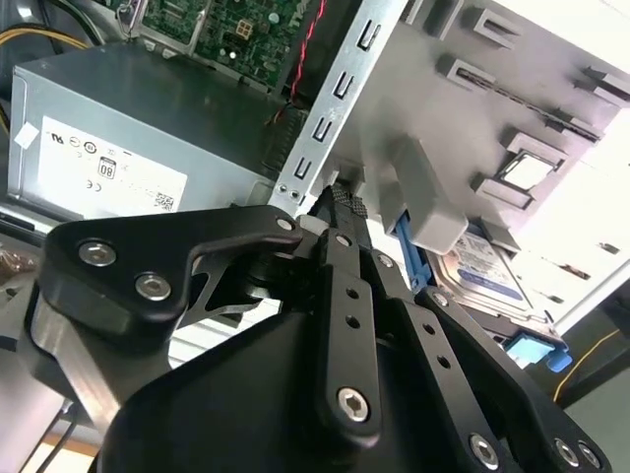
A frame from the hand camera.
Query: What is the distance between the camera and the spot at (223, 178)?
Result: 214 millimeters.
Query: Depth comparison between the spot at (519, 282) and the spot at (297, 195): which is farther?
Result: The spot at (519, 282).
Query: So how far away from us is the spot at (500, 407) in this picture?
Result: 93 millimeters.
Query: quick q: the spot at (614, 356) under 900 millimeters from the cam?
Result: No.
